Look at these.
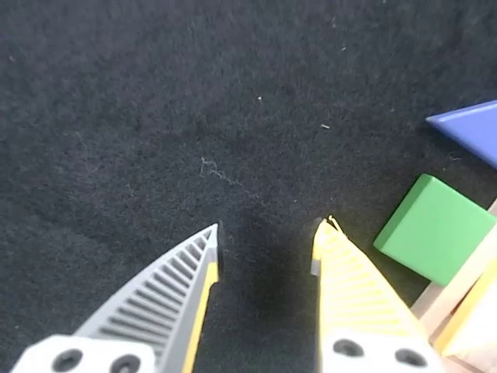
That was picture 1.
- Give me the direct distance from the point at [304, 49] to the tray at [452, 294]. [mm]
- 116 millimeters
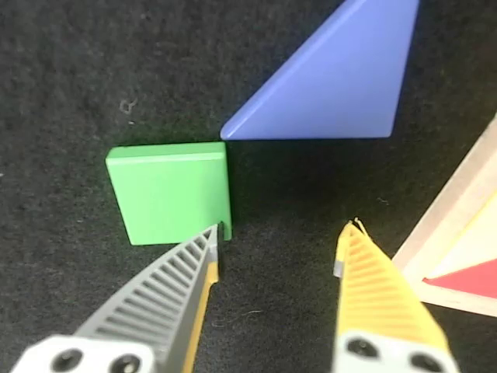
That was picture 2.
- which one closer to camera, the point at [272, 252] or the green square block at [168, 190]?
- the green square block at [168, 190]
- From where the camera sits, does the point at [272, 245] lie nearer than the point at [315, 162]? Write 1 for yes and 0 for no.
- 0
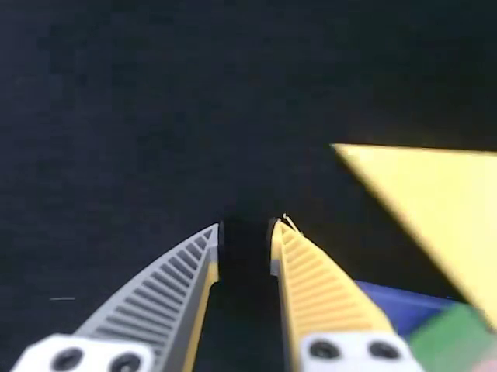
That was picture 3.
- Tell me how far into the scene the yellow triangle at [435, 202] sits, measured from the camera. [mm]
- 125 millimeters
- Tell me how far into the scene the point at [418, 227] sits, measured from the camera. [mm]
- 127 millimeters
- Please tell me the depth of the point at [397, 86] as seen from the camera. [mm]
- 115 millimeters
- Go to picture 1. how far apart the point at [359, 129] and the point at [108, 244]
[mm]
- 113 millimeters
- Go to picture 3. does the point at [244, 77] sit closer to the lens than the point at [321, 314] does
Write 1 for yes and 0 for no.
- 0
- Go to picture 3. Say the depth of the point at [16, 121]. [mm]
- 113 millimeters
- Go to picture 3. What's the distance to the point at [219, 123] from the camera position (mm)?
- 116 millimeters
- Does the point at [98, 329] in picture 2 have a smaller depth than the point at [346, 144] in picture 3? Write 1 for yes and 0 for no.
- 1
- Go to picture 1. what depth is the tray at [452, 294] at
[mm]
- 148 millimeters
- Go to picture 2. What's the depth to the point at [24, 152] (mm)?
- 113 millimeters
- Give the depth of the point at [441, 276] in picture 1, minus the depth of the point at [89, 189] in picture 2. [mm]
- 24 millimeters
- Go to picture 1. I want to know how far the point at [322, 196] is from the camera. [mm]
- 145 millimeters
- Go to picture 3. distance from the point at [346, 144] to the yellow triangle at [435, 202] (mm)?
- 39 millimeters
